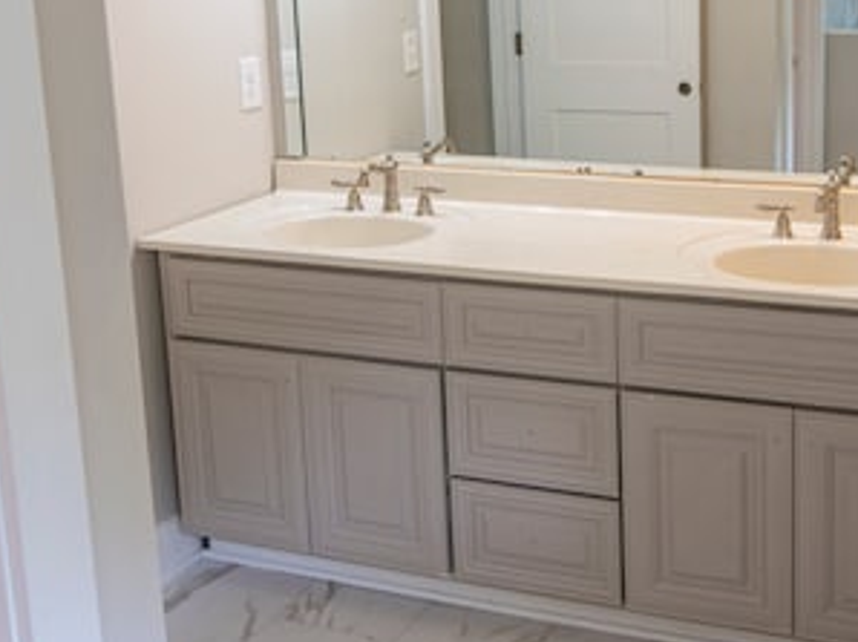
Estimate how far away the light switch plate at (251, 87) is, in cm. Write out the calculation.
Endpoints: (249, 55), (251, 111)
Physical size ≈ 13.7 cm
Size in the image = √((251 − 249)² + (111 − 55)²) = 56 px
Focal length ≈ 1180 px
Depth = focal length × physical size ÷ size in the image = 1180 × 13.7 ÷ 56 = 288.7 cm
